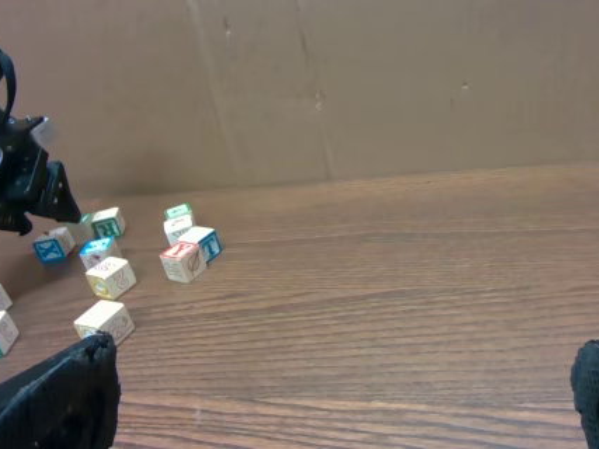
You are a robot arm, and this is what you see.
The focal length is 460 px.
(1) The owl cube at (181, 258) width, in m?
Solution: About 0.038 m.
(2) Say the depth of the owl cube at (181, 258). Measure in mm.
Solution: Depth: 461 mm.
